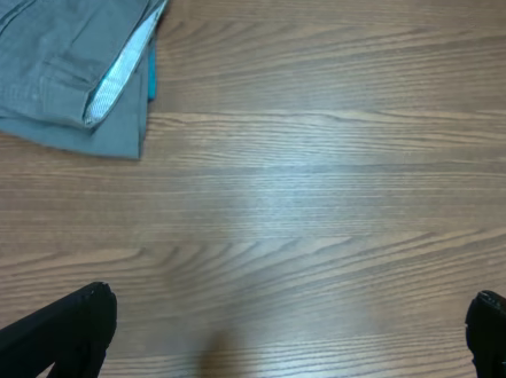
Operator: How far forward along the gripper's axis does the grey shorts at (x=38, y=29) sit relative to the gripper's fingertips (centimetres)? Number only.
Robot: 32.8
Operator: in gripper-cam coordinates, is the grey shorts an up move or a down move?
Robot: up
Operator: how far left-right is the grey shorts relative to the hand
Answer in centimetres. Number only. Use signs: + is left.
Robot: +25.9
